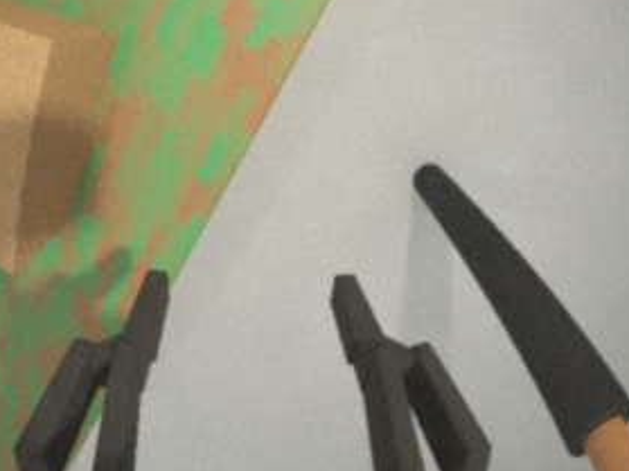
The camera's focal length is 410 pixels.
(1) Checking: how far is pixel (282, 397) from my camera right now? Roughly is fine.
Solution: Around 1.42 m.
(2) Using depth, how far is pixel (231, 273) from pixel (7, 242)? Roughly is fine.
Solution: Around 1.00 m.
(3) Pixel (165, 267) vs pixel (7, 242), which is nearer the lens?
Solution: Pixel (7, 242).
(4) How far into the scene is pixel (323, 55), counting from the camera? Roughly is fine.
Solution: Around 0.89 m.
(5) depth from camera for pixel (231, 273)
Roughly is fine.
Solution: Around 1.15 m.
